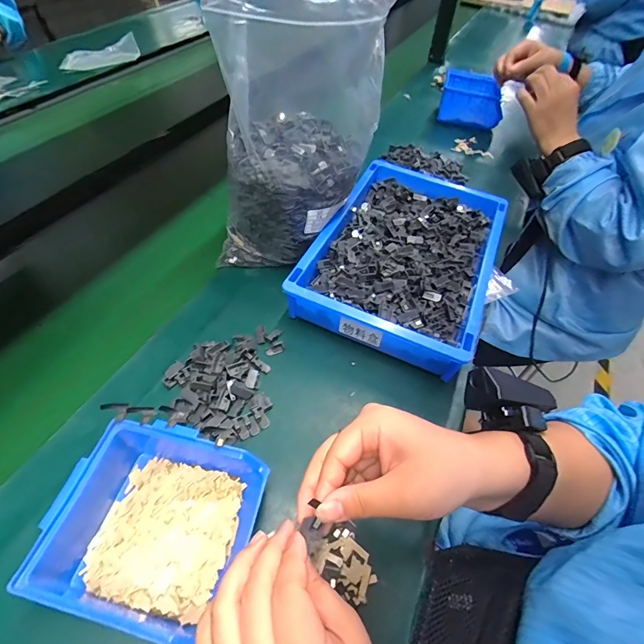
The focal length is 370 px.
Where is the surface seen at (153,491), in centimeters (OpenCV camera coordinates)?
(-14.6, 14.7, 32.0)

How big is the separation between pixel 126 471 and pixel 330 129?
0.451m

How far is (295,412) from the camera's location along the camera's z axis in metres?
0.391

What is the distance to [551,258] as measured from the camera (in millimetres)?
654

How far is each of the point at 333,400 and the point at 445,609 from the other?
20.2 cm

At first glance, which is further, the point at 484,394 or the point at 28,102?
the point at 28,102

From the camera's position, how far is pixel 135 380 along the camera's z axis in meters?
0.400

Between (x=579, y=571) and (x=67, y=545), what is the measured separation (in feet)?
1.197

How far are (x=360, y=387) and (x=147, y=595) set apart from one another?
10.18 inches

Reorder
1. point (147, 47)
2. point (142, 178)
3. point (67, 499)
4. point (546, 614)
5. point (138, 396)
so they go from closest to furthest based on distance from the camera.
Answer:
point (546, 614) → point (67, 499) → point (138, 396) → point (142, 178) → point (147, 47)

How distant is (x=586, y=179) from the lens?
21.54 inches

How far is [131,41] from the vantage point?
98.5 cm

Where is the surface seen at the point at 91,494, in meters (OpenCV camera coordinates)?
(-0.199, 0.149, 0.319)

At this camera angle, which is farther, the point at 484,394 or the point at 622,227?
the point at 622,227

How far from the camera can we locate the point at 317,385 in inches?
16.32

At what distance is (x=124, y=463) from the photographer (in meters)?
0.338

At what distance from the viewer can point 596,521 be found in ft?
0.896

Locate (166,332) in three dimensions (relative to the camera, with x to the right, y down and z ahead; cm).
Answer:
(-19.0, 1.2, 45.0)

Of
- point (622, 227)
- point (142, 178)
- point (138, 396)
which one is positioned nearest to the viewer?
point (138, 396)

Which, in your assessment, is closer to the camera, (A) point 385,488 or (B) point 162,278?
(A) point 385,488

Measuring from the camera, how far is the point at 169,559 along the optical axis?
0.942 feet

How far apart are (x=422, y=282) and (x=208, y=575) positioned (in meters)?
0.366

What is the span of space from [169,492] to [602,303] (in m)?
0.739
